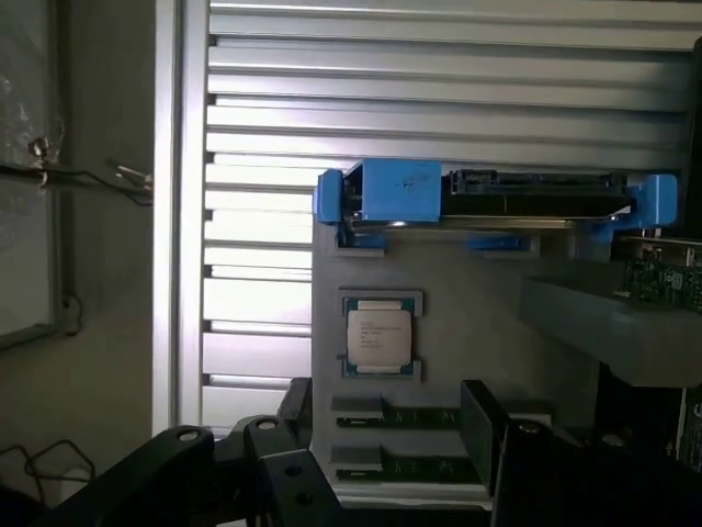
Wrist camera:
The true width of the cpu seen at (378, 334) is 0.043 m.
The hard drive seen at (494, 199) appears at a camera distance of 0.147 m.
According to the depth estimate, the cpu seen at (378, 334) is 0.288 m from the camera.
